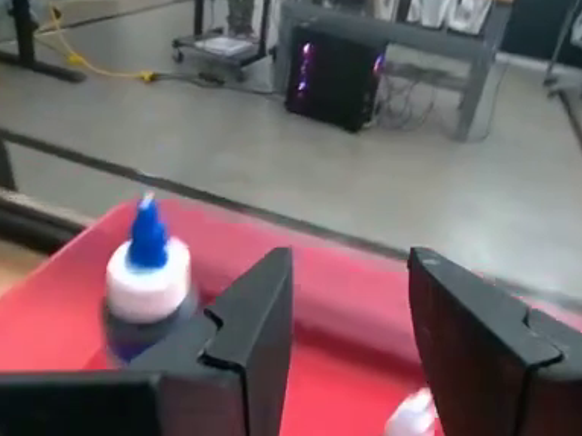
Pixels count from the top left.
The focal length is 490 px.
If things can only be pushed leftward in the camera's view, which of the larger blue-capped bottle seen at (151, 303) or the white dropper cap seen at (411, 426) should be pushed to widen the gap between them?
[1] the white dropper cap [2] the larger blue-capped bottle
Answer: 2
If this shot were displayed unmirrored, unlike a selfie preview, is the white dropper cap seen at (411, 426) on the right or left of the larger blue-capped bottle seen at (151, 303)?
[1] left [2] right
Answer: 2
